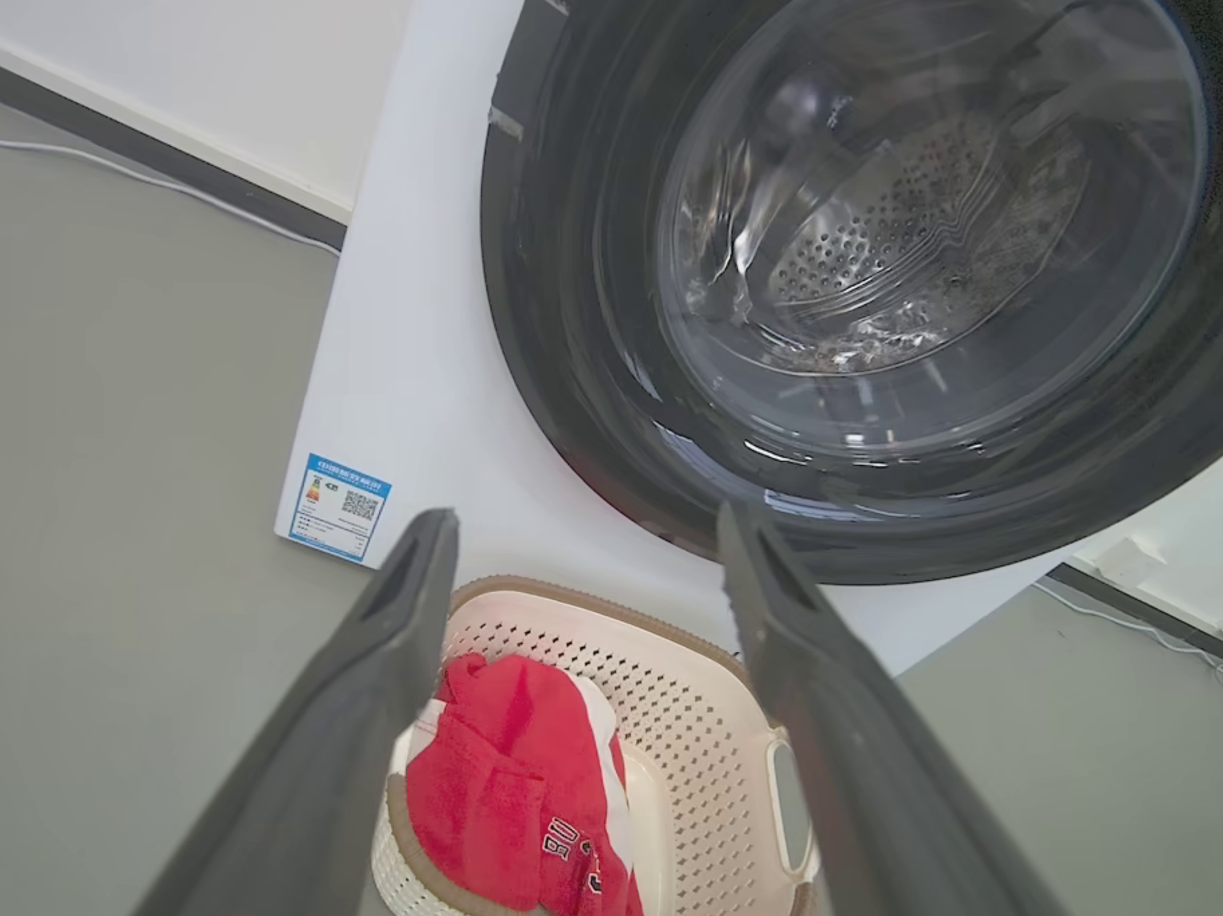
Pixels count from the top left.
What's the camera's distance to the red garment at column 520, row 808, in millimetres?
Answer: It's about 397 millimetres away.
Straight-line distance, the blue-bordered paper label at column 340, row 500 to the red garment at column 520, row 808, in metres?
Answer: Straight line: 0.26 metres.
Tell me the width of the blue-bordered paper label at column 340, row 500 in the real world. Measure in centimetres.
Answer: About 6 centimetres, judging by the image.
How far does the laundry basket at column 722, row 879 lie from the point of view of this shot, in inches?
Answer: I'd say 19 inches.
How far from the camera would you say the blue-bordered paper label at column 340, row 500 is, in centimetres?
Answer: Depth: 52 centimetres.
